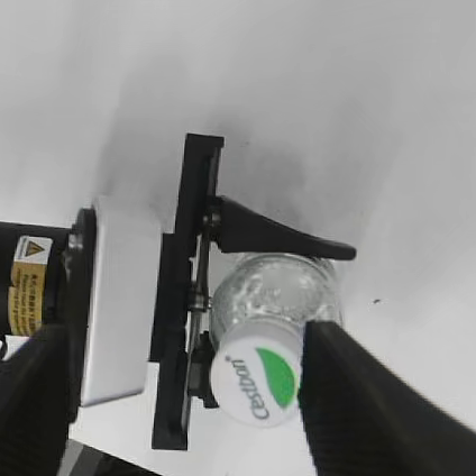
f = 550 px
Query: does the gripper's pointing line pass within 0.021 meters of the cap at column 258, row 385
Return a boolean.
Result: False
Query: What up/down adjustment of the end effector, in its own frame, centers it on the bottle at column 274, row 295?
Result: It's 0.042 meters down in the gripper's frame.
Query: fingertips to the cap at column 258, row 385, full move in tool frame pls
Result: It's 0.023 meters to the right, 0.039 meters down and 0.041 meters forward in the gripper's frame.
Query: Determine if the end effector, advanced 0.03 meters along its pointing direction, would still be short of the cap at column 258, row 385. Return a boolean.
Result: True
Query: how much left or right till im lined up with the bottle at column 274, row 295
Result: Should be 0.039 meters to the right.
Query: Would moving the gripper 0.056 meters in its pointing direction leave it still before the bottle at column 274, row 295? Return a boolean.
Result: True
